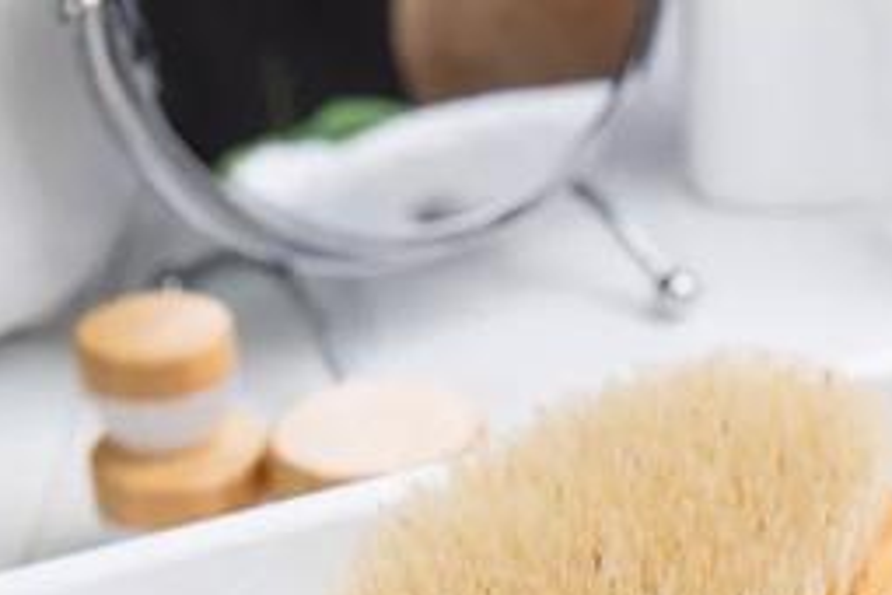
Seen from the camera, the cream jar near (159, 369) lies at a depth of 0.91 m.
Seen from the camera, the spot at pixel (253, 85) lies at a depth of 0.98 m.
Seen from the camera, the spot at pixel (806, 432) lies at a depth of 0.83 m.
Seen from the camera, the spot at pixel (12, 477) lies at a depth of 0.98 m.
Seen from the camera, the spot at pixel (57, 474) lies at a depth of 0.99 m.
